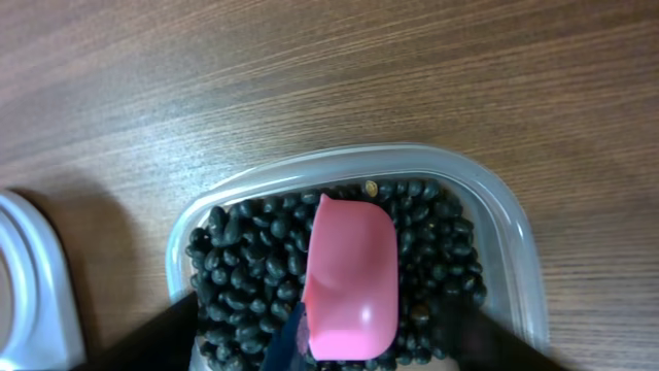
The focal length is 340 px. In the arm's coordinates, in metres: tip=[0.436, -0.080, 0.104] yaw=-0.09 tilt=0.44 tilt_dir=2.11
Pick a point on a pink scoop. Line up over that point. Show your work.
Pink scoop: pixel (351, 288)
Where the gripper would land: (349, 269)
Offset right in the image ≈ 0.001 m
Offset up in the image ≈ -0.007 m
Image right, in the arm's axes = (cos(yaw), sin(yaw)) = (cos(-0.09), sin(-0.09)) = (0.996, -0.090)
Image up, in the arm's axes = (-sin(yaw), cos(yaw)) = (0.090, 0.996)
Move = offset right · image right + offset up · image up = 0.001 · (0.996, -0.090) + (-0.007) · (0.090, 0.996) = (0.000, -0.007) m
Goal = tip + move = (0.436, -0.080) + (0.000, -0.007) = (0.436, -0.087) m
Length of the move = √(0.000² + (-0.007)²) = 0.007 m
Lined up before the move (within 0.02 m)? 0.007 < 0.02, so yes
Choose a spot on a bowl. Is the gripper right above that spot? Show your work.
Bowl: pixel (351, 164)
Where the gripper would land: (349, 269)
Offset right in the image ≈ -0.002 m
Offset up in the image ≈ 0.040 m
Image right, in the arm's axes = (cos(yaw), sin(yaw)) = (cos(-0.09), sin(-0.09)) = (0.996, -0.090)
Image up, in the arm's axes = (-sin(yaw), cos(yaw)) = (0.090, 0.996)
Move = offset right · image right + offset up · image up = -0.002 · (0.996, -0.090) + 0.040 · (0.090, 0.996) = (0.002, 0.040) m
Goal = tip + move = (0.436, -0.080) + (0.002, 0.040) = (0.438, -0.040) m
Length of the move = √(0.002² + 0.040²) = 0.040 m
Lined up (within 0.02 m)? 0.040 ≥ 0.02, so no
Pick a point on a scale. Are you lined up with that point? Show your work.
Scale: pixel (42, 344)
Where the gripper would land: (349, 269)
Offset right in the image ≈ -0.270 m
Offset up in the image ≈ -0.112 m
Image right, in the arm's axes = (cos(yaw), sin(yaw)) = (cos(-0.09), sin(-0.09)) = (0.996, -0.090)
Image up, in the arm's axes = (-sin(yaw), cos(yaw)) = (0.090, 0.996)
Move = offset right · image right + offset up · image up = -0.270 · (0.996, -0.090) + (-0.112) · (0.090, 0.996) = (-0.279, -0.087) m
Goal = tip + move = (0.436, -0.080) + (-0.279, -0.087) = (0.157, -0.167) m
Length of the move = √((-0.279)² + (-0.087)²) = 0.292 m
Lined up (within 0.02 m)? 0.292 ≥ 0.02, so no
